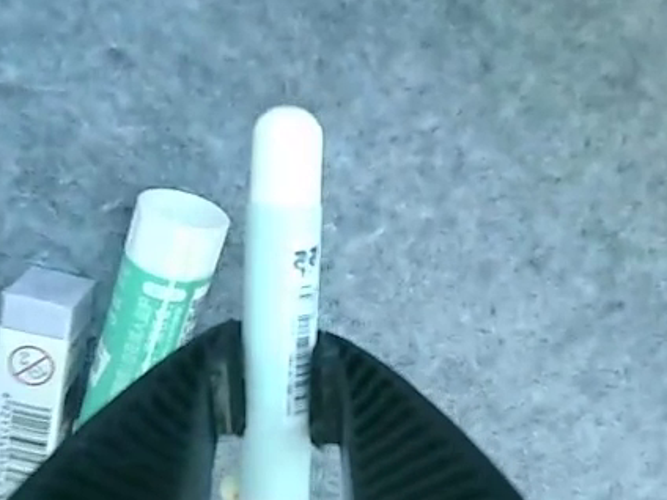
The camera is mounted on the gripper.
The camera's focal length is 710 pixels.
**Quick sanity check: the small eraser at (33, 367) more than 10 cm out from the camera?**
Yep

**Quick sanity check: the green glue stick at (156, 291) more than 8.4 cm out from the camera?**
Yep

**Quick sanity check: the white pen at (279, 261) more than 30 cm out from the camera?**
Nope

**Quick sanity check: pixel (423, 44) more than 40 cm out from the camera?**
Nope

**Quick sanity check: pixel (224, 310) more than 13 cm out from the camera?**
Yep

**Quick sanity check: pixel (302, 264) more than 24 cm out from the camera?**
Nope

